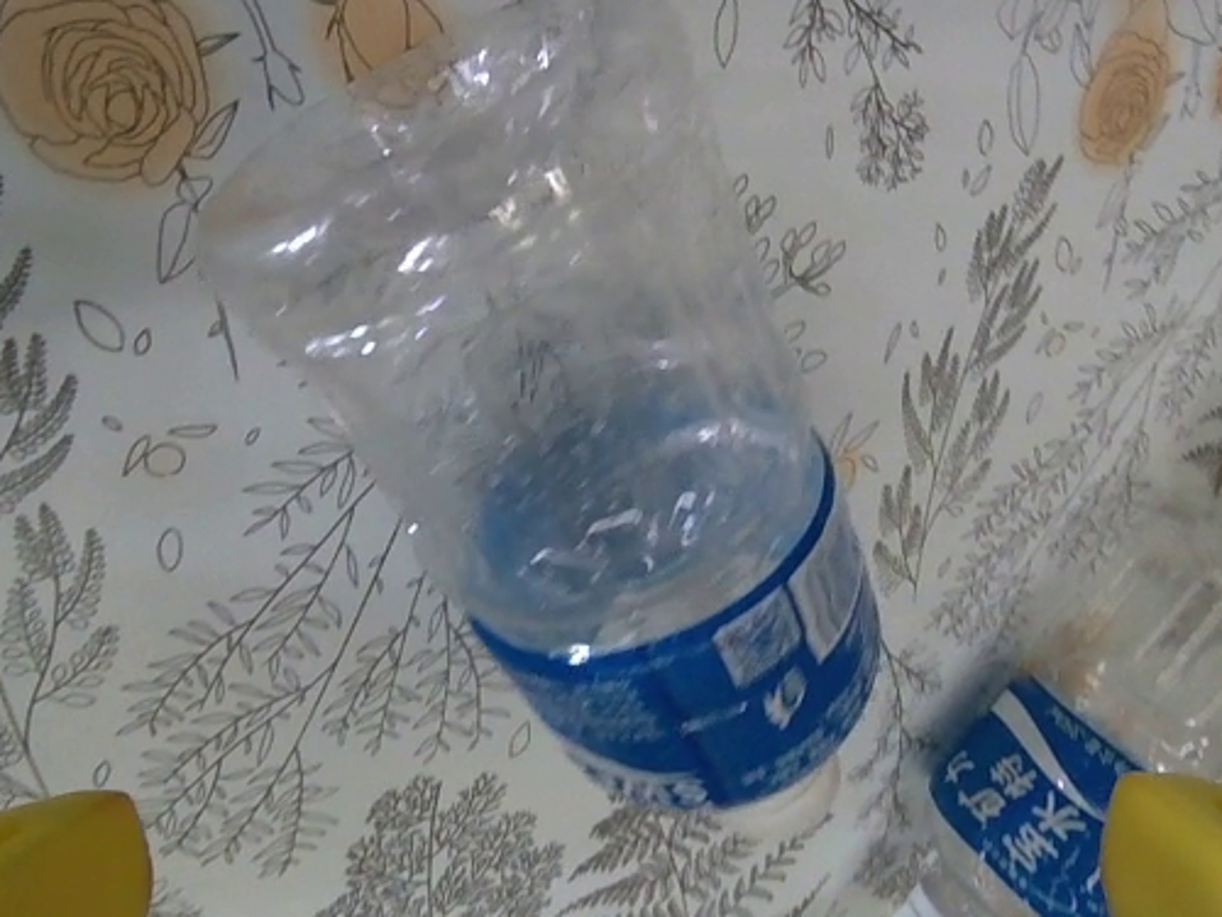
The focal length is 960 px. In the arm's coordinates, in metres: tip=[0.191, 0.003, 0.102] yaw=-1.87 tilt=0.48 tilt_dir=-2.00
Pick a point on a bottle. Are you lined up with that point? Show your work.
Bottle: at (494, 245)
Going straight down, the gripper lands at: (366, 446)
Offset right in the image ≈ 0.027 m
Offset up in the image ≈ 0.031 m
Image right, in the arm's axes = (cos(yaw), sin(yaw)) = (cos(-1.87), sin(-1.87)) = (-0.295, -0.956)
Image up, in the arm's axes = (-sin(yaw), cos(yaw)) = (0.956, -0.295)
Move = offset right * image right + offset up * image up = 0.027 * (-0.295, -0.956) + 0.031 * (0.956, -0.295) = (0.022, -0.035) m
Goal = tip + move = (0.191, 0.003) + (0.022, -0.035) = (0.213, -0.032) m
Distance to move = sqrt(0.022^2 + (-0.035)^2) = 0.041 m
Lined up (within 0.02 m)? 0.041 >= 0.02, so no
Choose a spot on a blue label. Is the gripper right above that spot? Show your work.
Blue label: at (1025, 783)
Going straight down, the gripper lands at: (366, 446)
Offset right in the image ≈ 0.152 m
Offset up in the image ≈ -0.122 m
Image right, in the arm's axes = (cos(yaw), sin(yaw)) = (cos(-1.87), sin(-1.87)) = (-0.295, -0.956)
Image up, in the arm's axes = (-sin(yaw), cos(yaw)) = (0.956, -0.295)
Move = offset right * image right + offset up * image up = 0.152 * (-0.295, -0.956) + (-0.122) * (0.956, -0.295) = (-0.161, -0.109) m
Goal = tip + move = (0.191, 0.003) + (-0.161, -0.109) = (0.030, -0.106) m
Distance to move = sqrt((-0.161)^2 + (-0.109)^2) = 0.194 m
Lined up (within 0.02 m)? 0.194 >= 0.02, so no
